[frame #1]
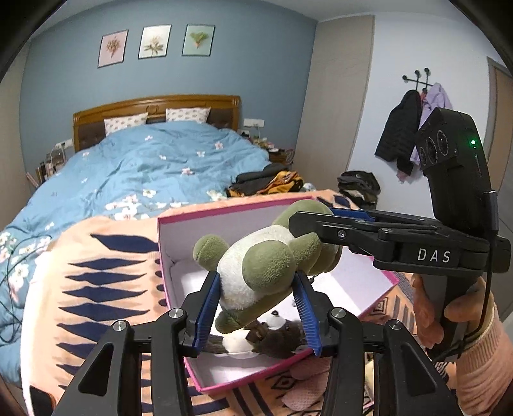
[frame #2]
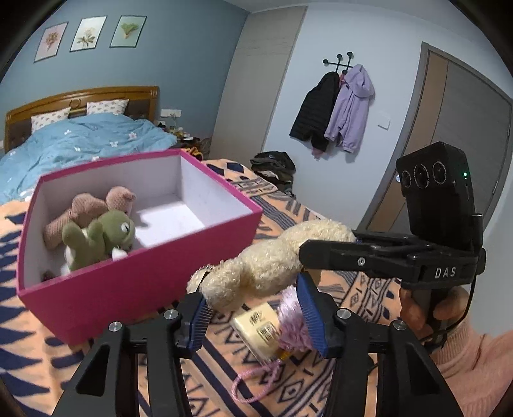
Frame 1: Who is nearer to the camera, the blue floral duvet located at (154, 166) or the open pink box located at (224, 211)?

the open pink box

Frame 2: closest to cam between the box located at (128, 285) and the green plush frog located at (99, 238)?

the box

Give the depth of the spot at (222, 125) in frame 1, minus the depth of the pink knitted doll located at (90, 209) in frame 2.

1590 mm

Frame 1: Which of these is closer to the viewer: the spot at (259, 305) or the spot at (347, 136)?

the spot at (259, 305)

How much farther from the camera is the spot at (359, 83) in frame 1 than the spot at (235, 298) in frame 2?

1216 mm

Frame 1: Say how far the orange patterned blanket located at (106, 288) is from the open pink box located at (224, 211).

roughly 259 mm

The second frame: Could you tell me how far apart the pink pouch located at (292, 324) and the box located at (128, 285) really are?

roughly 170 mm

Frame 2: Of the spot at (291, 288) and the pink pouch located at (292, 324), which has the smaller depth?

the pink pouch located at (292, 324)

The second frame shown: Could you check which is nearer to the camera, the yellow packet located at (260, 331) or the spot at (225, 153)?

the yellow packet located at (260, 331)

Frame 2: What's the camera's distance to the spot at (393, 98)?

roughly 942 mm

